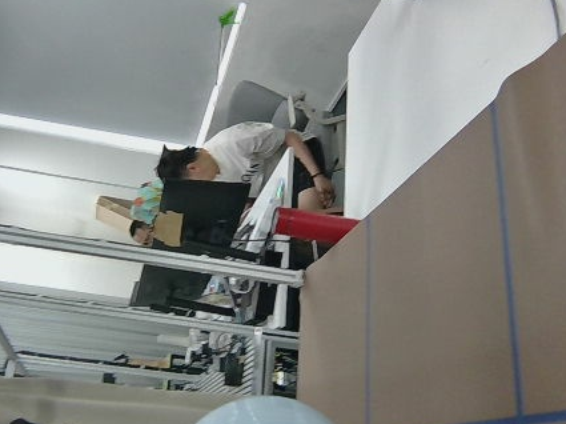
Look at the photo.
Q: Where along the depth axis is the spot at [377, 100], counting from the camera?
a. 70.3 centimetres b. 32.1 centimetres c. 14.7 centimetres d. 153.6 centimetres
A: d
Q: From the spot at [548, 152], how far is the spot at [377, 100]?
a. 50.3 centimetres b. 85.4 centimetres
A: b
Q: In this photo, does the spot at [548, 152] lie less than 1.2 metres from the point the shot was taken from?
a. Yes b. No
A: a
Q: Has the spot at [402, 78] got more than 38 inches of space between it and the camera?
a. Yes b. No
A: a
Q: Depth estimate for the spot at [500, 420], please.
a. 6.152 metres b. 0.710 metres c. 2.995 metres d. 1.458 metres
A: b
